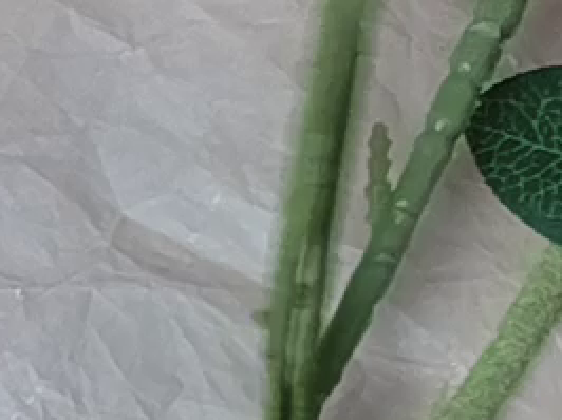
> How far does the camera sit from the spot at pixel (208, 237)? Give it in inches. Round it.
5
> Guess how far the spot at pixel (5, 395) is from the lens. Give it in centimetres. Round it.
12
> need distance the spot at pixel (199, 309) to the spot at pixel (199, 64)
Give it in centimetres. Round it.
5
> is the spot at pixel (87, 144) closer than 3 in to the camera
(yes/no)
No.
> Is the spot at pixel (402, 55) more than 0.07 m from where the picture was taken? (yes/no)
Yes.
